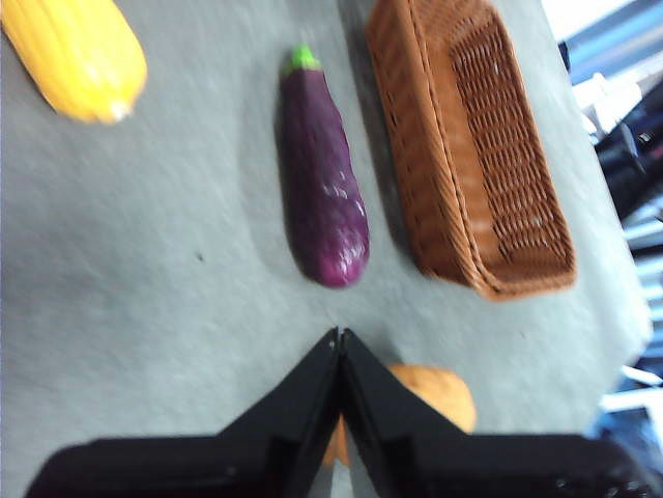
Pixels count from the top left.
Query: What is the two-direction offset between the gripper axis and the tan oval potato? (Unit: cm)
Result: Right by 5 cm, then down by 9 cm.
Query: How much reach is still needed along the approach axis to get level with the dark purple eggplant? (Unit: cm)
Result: 15 cm.
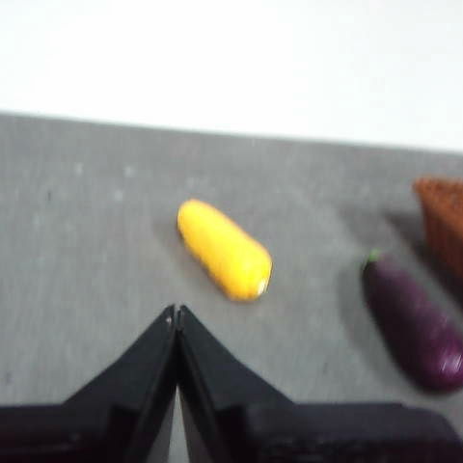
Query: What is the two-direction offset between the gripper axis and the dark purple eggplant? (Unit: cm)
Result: Right by 18 cm, then down by 11 cm.
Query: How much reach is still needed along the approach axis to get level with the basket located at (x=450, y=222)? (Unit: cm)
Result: 30 cm.
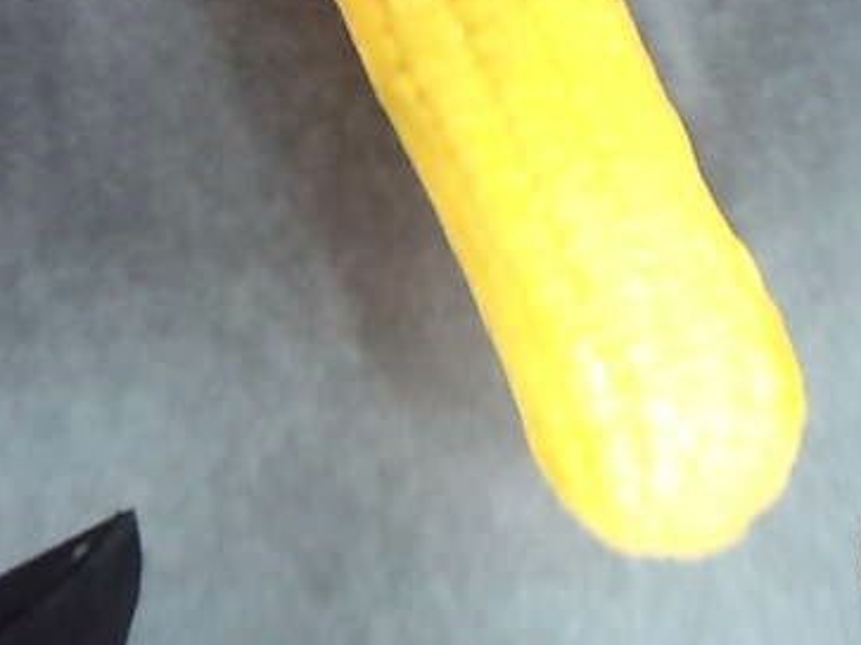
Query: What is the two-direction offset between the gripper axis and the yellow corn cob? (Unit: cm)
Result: Right by 1 cm, then up by 4 cm.
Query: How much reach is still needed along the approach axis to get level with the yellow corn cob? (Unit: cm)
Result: 4 cm.
